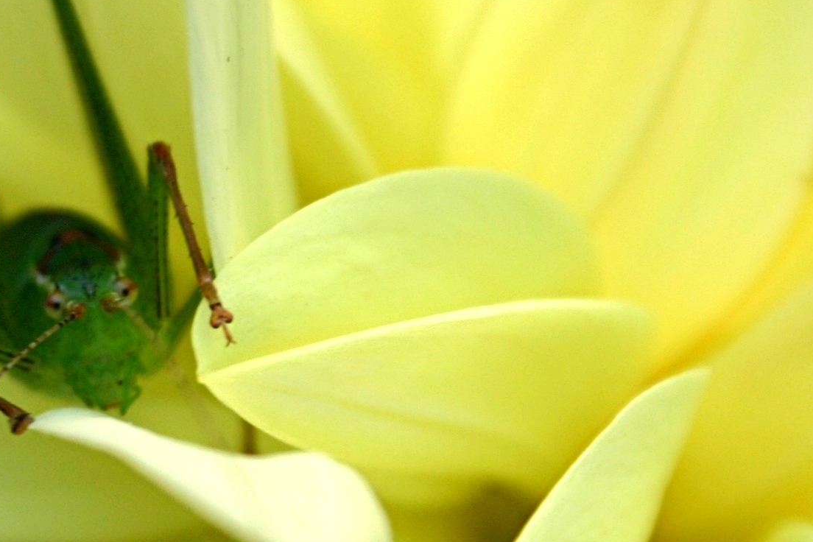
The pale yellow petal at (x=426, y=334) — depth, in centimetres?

5.4 cm.

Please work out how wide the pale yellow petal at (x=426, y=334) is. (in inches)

It's about 0.4 in across.

